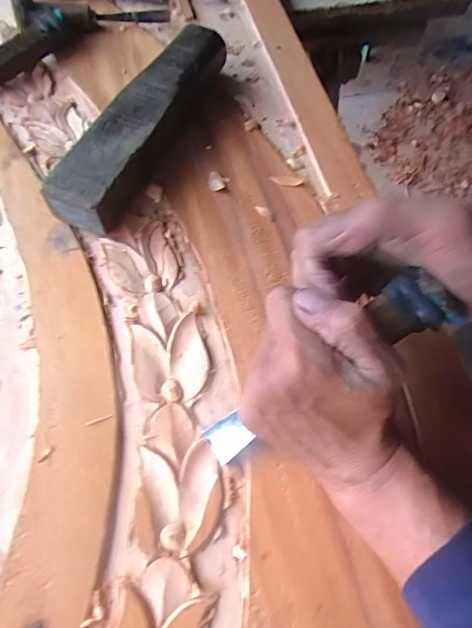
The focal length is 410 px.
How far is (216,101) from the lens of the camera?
429 mm

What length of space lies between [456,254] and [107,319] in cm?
25.4

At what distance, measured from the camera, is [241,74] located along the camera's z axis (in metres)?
0.47

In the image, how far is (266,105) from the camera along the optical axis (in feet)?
1.49

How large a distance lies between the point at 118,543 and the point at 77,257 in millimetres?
227

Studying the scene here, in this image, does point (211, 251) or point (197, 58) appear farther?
point (197, 58)

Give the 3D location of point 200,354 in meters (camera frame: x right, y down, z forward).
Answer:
(-0.028, 0.032, 0.322)

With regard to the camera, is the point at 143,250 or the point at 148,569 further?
the point at 143,250

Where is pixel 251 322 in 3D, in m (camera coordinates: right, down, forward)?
(0.013, 0.007, 0.333)

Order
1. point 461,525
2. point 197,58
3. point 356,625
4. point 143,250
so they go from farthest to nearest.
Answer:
point 197,58, point 143,250, point 356,625, point 461,525

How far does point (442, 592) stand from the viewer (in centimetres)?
21.5

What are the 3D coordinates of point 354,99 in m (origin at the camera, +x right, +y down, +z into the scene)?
(0.529, -0.962, 1.830)

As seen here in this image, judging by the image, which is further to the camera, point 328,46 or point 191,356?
point 328,46

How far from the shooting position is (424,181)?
156.3cm

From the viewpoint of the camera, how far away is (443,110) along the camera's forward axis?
1.77 m

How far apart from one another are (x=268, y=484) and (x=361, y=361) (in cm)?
12.3

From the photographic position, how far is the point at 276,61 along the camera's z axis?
1.571 feet

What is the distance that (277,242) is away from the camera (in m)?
0.37

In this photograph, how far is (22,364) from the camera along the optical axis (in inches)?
12.46

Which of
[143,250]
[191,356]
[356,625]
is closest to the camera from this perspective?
[356,625]

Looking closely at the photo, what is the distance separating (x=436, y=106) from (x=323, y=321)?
198.9 cm

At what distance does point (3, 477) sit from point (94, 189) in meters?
0.23

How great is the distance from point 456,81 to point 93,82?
1.99m
